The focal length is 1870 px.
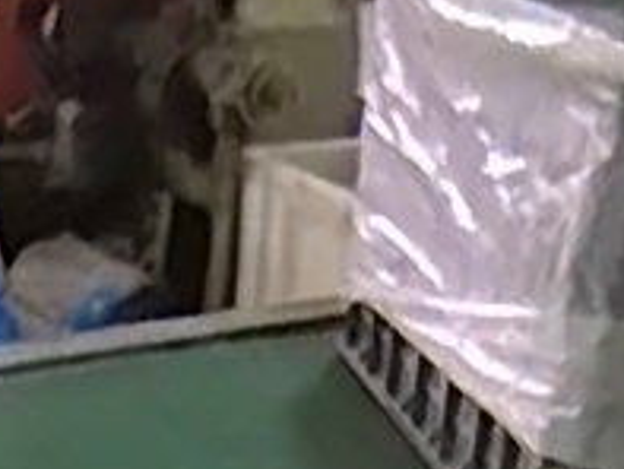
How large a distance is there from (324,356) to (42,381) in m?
0.292

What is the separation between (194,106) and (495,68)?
1070 millimetres

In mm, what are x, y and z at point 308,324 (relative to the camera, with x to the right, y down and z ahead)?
(-3, 90, 1861)

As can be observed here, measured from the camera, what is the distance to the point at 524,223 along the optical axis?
142.6 cm

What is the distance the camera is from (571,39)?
127.3 centimetres

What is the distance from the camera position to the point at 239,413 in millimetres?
1619

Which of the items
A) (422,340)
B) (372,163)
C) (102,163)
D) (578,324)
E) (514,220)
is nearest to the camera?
(578,324)

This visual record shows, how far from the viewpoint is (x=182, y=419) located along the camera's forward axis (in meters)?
1.595

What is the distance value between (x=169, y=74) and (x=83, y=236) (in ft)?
0.965

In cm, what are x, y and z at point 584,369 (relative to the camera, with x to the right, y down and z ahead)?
(19.3, 9.5, 131.6)

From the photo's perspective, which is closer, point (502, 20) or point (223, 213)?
point (502, 20)

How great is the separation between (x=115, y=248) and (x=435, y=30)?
113.6cm

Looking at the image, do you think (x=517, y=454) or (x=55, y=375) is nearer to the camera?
(x=517, y=454)

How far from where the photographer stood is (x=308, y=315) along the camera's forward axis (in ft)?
6.174

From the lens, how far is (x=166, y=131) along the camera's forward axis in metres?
2.504

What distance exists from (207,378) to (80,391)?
4.82 inches

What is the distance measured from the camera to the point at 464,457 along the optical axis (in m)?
1.533

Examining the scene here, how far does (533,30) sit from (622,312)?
0.711ft

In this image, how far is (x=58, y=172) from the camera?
251.8cm

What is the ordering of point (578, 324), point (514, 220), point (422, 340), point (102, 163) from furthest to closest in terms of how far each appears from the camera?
point (102, 163)
point (422, 340)
point (514, 220)
point (578, 324)

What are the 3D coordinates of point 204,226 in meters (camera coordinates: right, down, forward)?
(-0.148, -0.011, 2.582)

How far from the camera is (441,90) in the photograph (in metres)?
1.566
